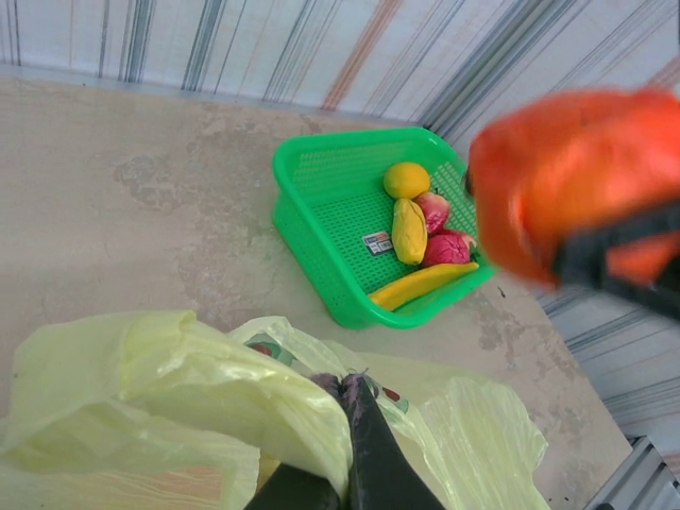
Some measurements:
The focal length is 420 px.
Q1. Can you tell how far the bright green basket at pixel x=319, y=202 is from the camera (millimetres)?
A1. 600 mm

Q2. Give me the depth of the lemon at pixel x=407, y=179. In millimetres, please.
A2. 659 mm

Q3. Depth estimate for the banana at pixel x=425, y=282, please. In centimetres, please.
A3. 57.1 cm

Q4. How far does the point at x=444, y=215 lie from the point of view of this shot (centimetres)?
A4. 67.5 cm

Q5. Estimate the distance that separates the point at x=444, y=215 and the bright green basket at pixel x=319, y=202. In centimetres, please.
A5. 21.5 cm

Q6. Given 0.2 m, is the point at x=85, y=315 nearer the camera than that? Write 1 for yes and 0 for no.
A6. 0

